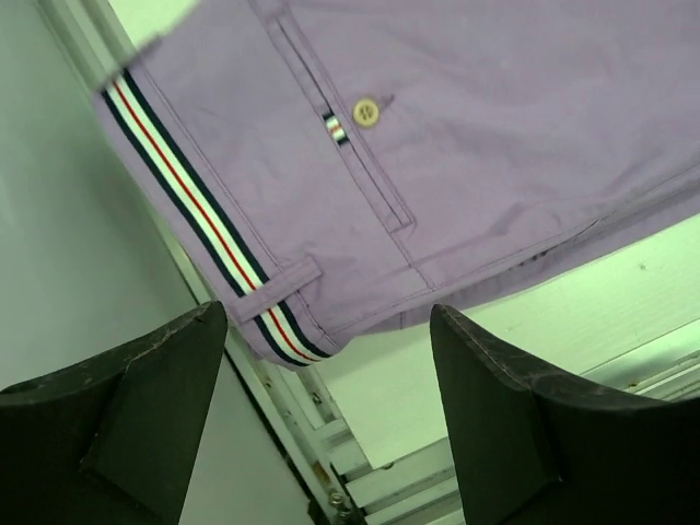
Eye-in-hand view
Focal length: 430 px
[request] In standard image coordinates, is the x value of the striped waistband at pixel (187, 197) greater than half the image width?
[reply] No.
[request] Which sideways direction, left or right, would not bring the gripper nearer to the striped waistband at pixel (187, 197) as the camera sees it?
[reply] Right.
